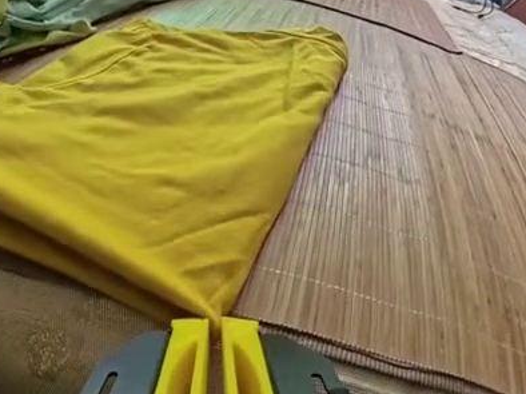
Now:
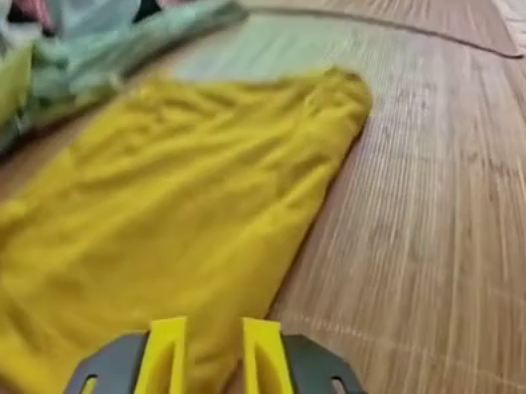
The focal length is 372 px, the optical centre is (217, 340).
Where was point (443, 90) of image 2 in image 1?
[400, 66]
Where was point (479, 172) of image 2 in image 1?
[439, 127]
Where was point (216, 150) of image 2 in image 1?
[216, 73]
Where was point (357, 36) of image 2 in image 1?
[318, 18]
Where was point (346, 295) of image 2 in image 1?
[356, 195]
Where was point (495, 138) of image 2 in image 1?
[447, 106]
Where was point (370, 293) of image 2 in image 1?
[375, 196]
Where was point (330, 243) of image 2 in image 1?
[332, 157]
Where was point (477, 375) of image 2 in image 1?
[473, 264]
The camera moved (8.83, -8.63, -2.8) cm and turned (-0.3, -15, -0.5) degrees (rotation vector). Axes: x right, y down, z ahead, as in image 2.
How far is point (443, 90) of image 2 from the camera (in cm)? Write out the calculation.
Same point in image 1: (400, 66)
Lens distortion: too large to triangulate
Estimated depth ~ 39.7 cm
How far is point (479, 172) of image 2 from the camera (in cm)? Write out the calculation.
Same point in image 1: (439, 127)
Lens distortion: too large to triangulate
Estimated depth ~ 31.7 cm
